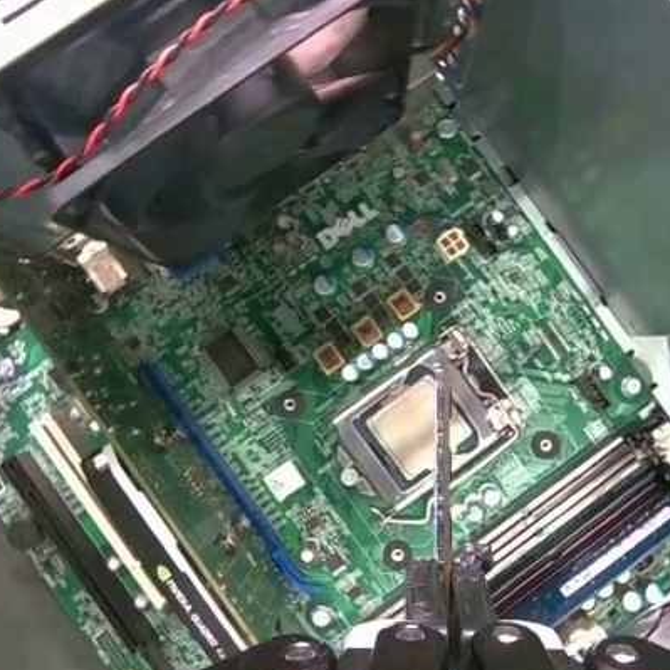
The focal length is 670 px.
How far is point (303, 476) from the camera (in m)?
0.270
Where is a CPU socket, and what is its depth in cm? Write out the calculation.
Pixel: (390, 427)
Endpoints: (361, 474), (494, 375)
Span in pixels = sqrt((494 - 361)**2 + (474 - 375)**2) = 166 px
Real span ~ 6.7 cm
Distance from the camera = focal length * real span / span in pixels = 670 * 6.7 / 166 = 27.0 cm
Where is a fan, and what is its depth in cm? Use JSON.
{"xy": [277, 96], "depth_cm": 16.2}
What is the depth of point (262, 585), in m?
0.227
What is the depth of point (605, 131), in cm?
19.7
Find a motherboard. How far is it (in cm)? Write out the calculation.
Pixel: (207, 437)
Endpoints: (24, 538), (612, 337)
Span in pixels = sqrt((612 - 24)**2 + (538 - 337)**2) = 621 px
Real span ~ 24.8 cm
Distance from the camera = focal length * real span / span in pixels = 670 * 24.8 / 621 = 26.8 cm
